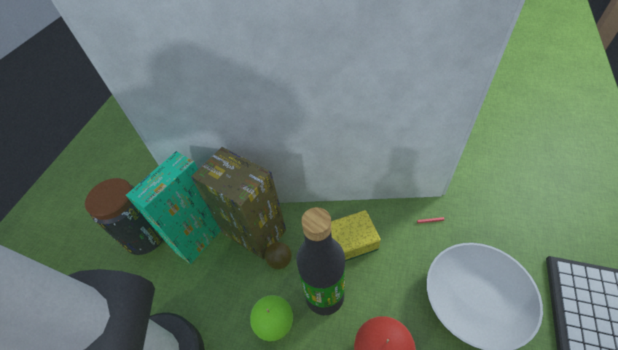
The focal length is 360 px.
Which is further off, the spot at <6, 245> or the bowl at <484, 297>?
spot at <6, 245>
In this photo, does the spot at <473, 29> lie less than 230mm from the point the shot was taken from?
No
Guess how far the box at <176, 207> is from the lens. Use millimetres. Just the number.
508
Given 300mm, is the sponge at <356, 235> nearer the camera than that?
No
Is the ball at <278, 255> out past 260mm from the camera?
Yes
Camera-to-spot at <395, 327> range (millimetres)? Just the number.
454
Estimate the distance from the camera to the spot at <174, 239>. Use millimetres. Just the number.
534
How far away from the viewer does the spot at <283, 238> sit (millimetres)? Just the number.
615
